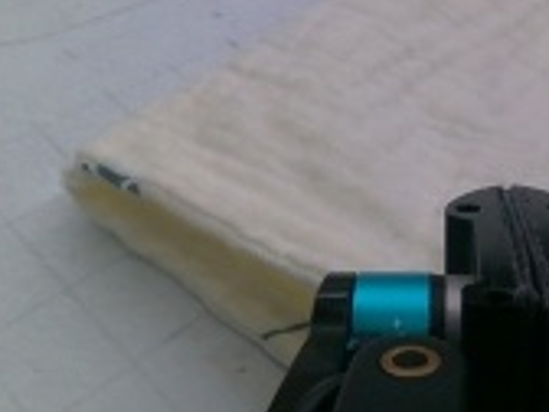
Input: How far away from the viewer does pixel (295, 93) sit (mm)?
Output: 204 millimeters from the camera.
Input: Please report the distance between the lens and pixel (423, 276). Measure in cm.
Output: It's roughly 8.6 centimeters from the lens.
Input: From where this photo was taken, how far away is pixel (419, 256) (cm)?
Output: The camera is 16.4 centimeters from pixel (419, 256).
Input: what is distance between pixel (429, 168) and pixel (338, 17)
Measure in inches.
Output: Approximately 2.8 inches.
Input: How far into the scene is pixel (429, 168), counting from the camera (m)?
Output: About 0.184 meters from the camera.
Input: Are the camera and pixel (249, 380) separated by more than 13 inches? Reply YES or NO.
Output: NO.
